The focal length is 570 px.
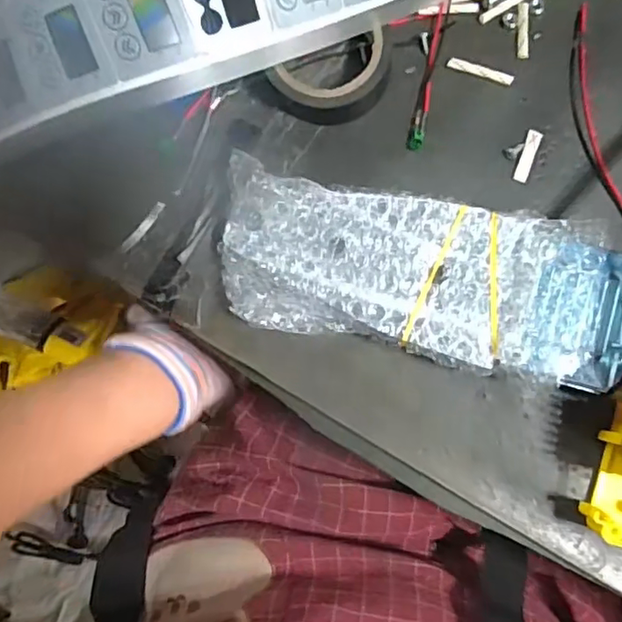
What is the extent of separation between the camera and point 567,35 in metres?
0.270

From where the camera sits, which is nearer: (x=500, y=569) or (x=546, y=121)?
(x=546, y=121)

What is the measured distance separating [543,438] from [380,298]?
101mm

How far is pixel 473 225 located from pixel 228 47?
12.2cm

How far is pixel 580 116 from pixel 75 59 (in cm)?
21.9

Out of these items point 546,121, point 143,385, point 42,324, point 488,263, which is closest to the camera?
point 488,263

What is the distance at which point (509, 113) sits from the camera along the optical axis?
267 millimetres

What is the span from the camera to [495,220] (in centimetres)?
23.9

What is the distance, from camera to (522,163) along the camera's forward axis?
0.864 ft

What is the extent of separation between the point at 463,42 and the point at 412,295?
0.129m

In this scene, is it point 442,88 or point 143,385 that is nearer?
point 442,88

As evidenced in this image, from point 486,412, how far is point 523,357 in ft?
0.132

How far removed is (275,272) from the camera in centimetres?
25.4

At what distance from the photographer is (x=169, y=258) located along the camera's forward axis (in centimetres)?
27.4

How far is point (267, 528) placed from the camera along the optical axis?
0.354 m

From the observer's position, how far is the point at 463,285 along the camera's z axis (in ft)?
0.779

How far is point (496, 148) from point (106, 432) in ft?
0.781

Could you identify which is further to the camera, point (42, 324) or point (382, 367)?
point (42, 324)

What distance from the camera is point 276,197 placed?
0.250m

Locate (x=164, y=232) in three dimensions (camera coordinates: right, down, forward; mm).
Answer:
(-67, -36, 277)

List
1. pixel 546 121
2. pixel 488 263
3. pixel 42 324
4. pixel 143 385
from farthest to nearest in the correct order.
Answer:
pixel 42 324, pixel 143 385, pixel 546 121, pixel 488 263

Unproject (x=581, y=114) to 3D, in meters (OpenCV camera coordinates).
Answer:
(0.130, -0.094, 0.265)

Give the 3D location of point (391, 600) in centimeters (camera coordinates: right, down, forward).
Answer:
(4.6, 16.4, 30.8)
